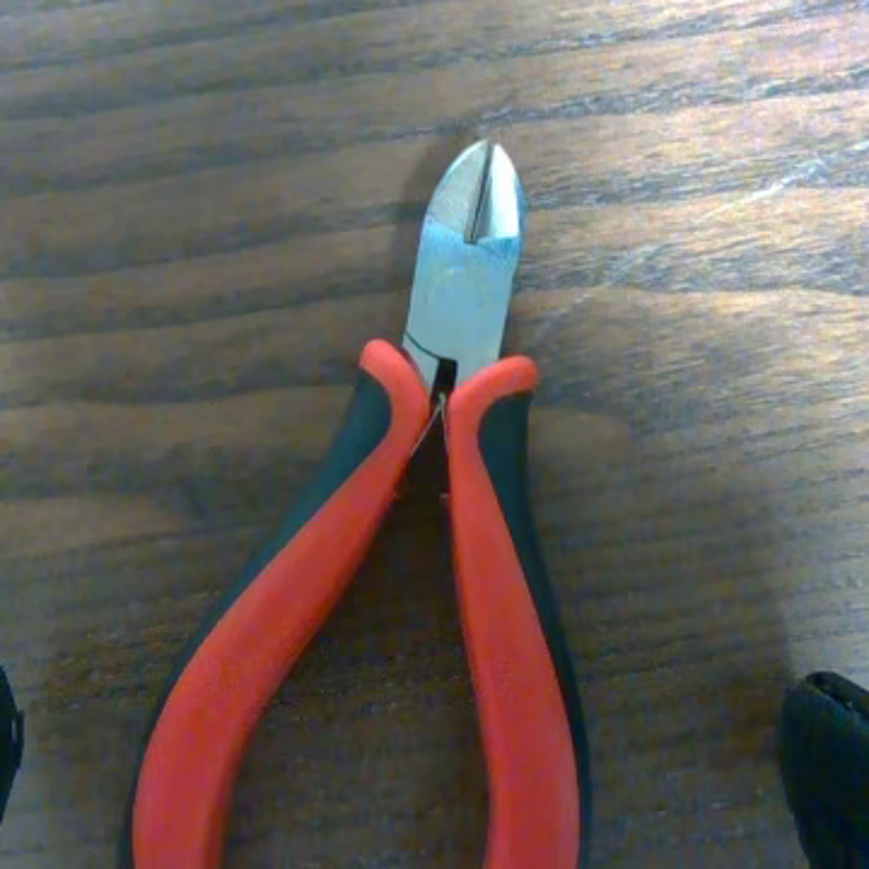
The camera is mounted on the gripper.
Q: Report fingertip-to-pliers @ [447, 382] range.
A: 4 cm.
